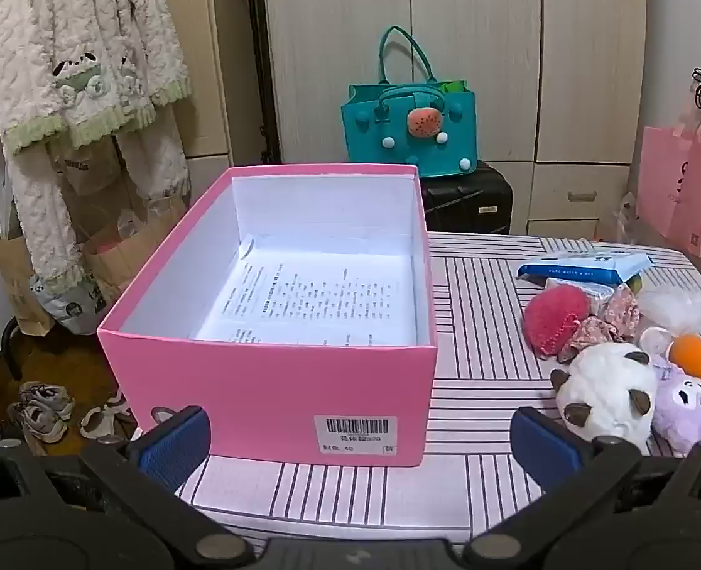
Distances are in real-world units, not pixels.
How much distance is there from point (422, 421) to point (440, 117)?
33.19 inches

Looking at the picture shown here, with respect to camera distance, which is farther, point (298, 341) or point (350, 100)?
point (350, 100)

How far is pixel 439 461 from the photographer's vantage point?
30.4 centimetres

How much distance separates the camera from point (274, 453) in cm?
30.0

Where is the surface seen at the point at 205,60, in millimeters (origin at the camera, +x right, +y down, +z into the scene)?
(-405, -632, 1164)

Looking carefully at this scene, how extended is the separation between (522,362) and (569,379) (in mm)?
85

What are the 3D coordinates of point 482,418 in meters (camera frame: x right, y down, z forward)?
(0.099, 0.100, 0.334)

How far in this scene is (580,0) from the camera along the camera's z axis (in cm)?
98.5

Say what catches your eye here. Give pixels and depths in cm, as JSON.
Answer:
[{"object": "red puff", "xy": [554, 315], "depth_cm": 37.6}, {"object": "striped table", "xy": [476, 315], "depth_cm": 44.1}, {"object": "open pink box", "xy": [275, 391], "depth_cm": 26.3}, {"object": "purple plush", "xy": [693, 407], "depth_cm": 27.0}, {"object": "blue packet", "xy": [586, 264], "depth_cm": 41.7}, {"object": "white panda plush", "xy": [608, 391], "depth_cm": 26.9}]

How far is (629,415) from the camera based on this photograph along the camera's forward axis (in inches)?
10.16

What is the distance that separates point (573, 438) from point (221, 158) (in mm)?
1369

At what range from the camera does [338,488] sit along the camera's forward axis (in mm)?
289

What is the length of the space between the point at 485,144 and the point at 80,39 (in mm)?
1050

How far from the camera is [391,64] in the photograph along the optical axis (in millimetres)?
1093

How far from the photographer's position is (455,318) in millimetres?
437

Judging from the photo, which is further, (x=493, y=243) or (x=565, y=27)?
(x=565, y=27)

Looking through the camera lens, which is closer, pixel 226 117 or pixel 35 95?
pixel 35 95

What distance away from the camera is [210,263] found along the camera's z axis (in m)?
0.45
